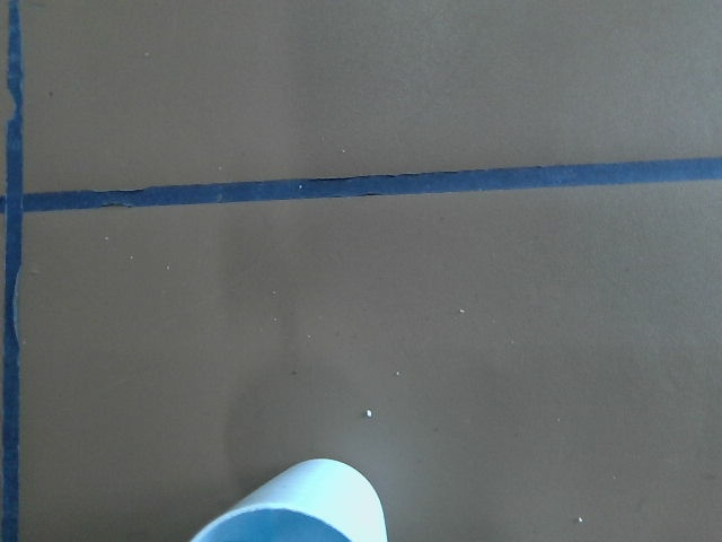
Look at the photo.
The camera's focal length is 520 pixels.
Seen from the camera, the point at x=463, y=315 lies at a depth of 24.8 centimeters.
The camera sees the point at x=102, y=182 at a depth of 27.1 centimeters.
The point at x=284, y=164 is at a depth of 26.0 centimeters.
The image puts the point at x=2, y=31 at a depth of 28.0 centimeters.
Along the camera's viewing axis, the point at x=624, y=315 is 24.0 centimeters out.
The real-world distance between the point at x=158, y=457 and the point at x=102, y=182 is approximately 14.4 centimeters.
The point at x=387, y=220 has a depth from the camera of 25.3 centimeters.
